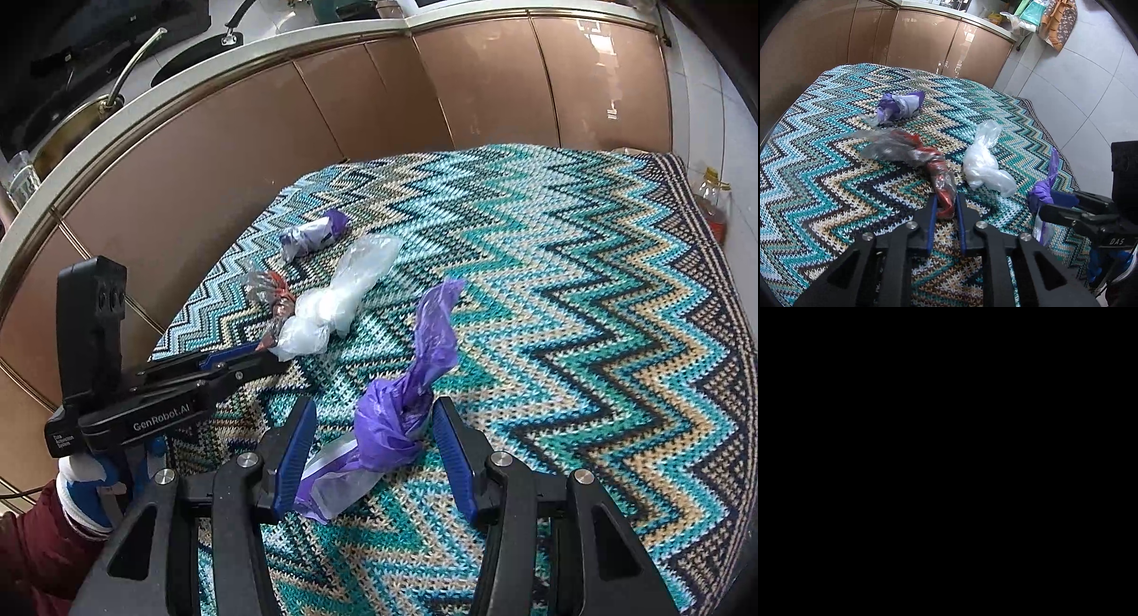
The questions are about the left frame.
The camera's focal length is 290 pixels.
Q1. From the camera's point of view, which is nearer: the spot at pixel column 582, row 178 or the purple bag at column 393, row 426?
A) the purple bag at column 393, row 426
B) the spot at pixel column 582, row 178
A1. A

Q2. Given 23 cm, is the spot at pixel column 401, row 572 nearer the camera than that?
A) No
B) Yes
A2. B

Q3. Quick sanity check: the spot at pixel column 326, row 190 more than 50 cm out from the camera?
A) Yes
B) No
A3. B

Q4. If I'm looking through this camera, how far away is the spot at pixel column 343, row 260?
A) 12.0 cm
B) 31.0 cm
C) 7.5 cm
D) 19.3 cm
A4. D

Q5. Quick one: depth of the spot at pixel column 145, row 224?
A) 22.3 cm
B) 35.1 cm
A5. B

Q6. If you stretched a string from the spot at pixel column 501, row 202 straight to the purple bag at column 393, row 426, how long would it be?
A) 20.8 cm
B) 9.6 cm
A6. A

Q7. How far is the spot at pixel column 363, row 452 from me, looking through this camera?
A) 5.5 cm
B) 11.4 cm
C) 3.8 cm
D) 7.9 cm
A7. B

Q8. What is the true 3D distance from the spot at pixel column 343, row 260 to the spot at pixel column 401, row 572?
A) 18.5 cm
B) 10.6 cm
A8. A

